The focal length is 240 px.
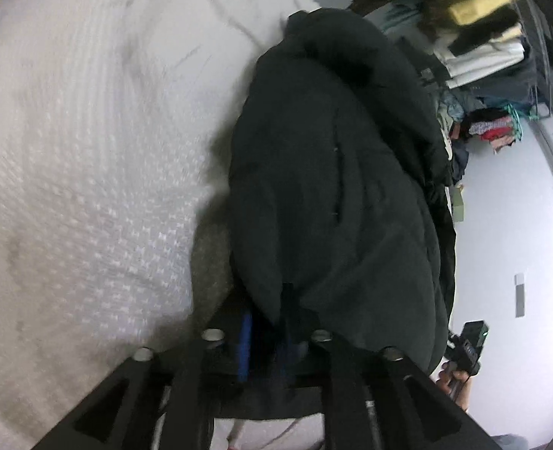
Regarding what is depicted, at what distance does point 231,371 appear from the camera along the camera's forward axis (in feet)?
0.21

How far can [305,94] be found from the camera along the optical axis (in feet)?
0.63

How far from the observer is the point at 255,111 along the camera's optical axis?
6.40 inches

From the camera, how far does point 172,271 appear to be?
0.11 metres

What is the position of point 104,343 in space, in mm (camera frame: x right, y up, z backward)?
(-74, -51, -71)

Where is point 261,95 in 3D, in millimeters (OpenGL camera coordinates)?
(-11, 105, -171)

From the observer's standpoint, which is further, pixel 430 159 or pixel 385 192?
pixel 430 159

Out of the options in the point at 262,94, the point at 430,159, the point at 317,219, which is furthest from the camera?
the point at 430,159

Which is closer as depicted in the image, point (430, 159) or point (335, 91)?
point (335, 91)

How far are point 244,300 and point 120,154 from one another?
94 millimetres

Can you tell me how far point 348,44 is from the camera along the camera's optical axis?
22.6 centimetres

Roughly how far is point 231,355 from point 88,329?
0.209ft

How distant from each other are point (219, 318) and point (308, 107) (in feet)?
0.57

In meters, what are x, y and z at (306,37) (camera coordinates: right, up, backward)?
(0.042, 0.242, -0.231)

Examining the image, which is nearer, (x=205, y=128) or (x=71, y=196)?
(x=71, y=196)

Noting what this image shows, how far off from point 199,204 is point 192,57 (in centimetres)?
13.3

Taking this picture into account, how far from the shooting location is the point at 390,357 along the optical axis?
0.07 meters

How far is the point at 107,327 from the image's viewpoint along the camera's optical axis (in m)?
0.07

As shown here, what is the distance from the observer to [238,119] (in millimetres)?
158

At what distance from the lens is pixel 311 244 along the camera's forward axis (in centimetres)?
13.4

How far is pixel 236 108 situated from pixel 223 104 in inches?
0.51

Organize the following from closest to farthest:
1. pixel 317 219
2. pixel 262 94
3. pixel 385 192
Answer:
pixel 317 219, pixel 262 94, pixel 385 192

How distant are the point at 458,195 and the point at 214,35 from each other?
2.20m
